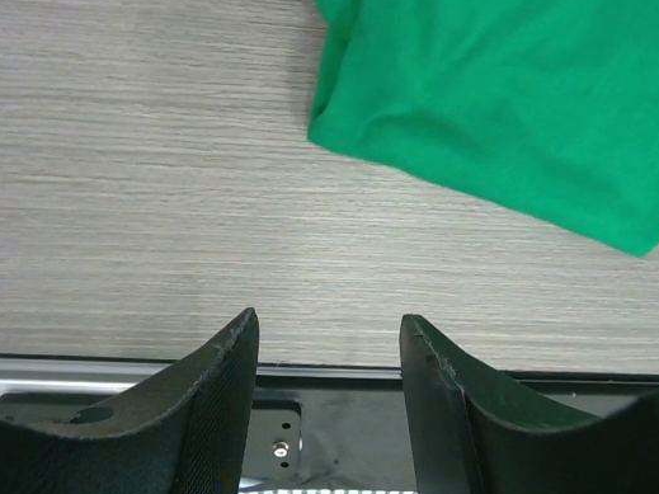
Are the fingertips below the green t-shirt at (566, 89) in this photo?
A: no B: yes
B: yes
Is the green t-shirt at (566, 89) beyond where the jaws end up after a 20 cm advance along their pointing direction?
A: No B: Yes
A: No
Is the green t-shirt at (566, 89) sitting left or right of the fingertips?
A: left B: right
B: right
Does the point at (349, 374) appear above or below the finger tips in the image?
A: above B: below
B: below
